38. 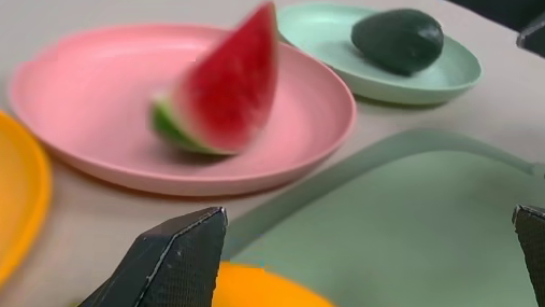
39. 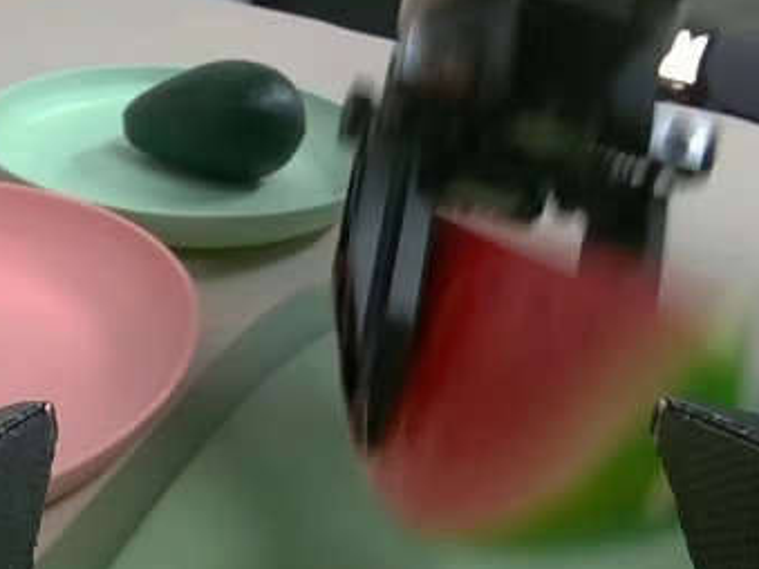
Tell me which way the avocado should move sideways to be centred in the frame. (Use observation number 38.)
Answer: left
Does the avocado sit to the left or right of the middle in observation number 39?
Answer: left
